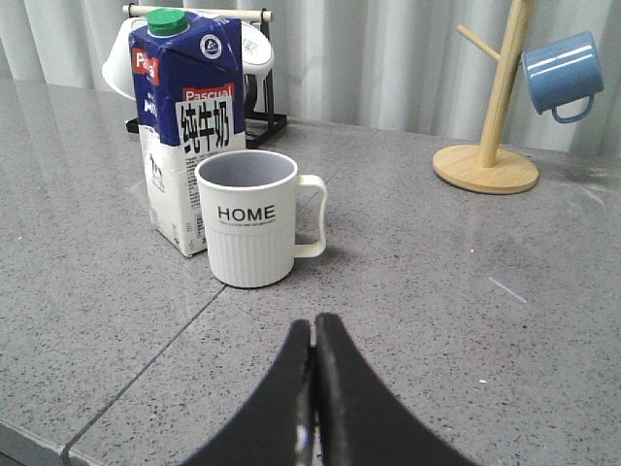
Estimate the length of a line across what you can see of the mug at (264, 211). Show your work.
Real size ~ 11.4 cm
Edge pixels: (255, 150), (276, 280)
Size in the image = sqrt((276 - 255)**2 + (280 - 150)**2) = 132 px
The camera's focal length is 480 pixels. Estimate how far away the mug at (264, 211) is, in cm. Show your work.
Depth = focal length * real size / size in the image = 480 * 11.4 / 132 = 41.5 cm
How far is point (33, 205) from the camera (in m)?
0.530
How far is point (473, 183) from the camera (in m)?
0.565
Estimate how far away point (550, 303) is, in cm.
39.4
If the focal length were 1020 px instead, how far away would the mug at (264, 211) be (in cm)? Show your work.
Depth = focal length * real size / size in the image = 1020 * 11.4 / 132 = 88.1 cm
